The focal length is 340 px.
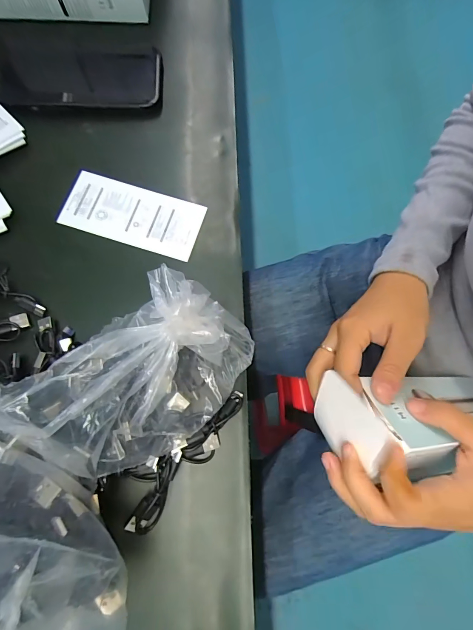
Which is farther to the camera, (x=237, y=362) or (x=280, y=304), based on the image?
(x=280, y=304)

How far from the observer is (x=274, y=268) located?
1.533ft

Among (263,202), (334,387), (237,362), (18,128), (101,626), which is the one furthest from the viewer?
(263,202)

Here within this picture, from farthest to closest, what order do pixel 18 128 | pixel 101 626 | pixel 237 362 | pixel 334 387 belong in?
pixel 18 128 → pixel 237 362 → pixel 334 387 → pixel 101 626

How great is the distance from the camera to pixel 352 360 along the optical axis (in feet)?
0.811

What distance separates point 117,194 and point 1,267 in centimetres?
11.3

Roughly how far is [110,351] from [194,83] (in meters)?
0.289

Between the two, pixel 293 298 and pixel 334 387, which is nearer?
pixel 334 387

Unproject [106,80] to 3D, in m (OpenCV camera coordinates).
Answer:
(-0.160, -0.288, 0.418)

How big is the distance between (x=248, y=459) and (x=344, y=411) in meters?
0.081

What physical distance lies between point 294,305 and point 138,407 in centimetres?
26.0

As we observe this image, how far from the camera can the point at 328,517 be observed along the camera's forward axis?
1.366 ft

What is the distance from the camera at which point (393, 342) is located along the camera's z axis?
0.249 m

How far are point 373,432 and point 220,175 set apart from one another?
24.8 cm

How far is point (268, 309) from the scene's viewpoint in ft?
1.421

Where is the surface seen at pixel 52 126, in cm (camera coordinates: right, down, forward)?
(-17.3, -17.7, 31.8)

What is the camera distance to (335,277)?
426 millimetres

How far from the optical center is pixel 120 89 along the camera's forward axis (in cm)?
43.0

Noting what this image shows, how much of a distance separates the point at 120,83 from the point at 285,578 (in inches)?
26.06

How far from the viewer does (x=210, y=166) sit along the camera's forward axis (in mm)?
315

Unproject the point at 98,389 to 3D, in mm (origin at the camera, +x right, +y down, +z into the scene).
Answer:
(-78, 42, 192)

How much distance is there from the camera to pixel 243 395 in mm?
260
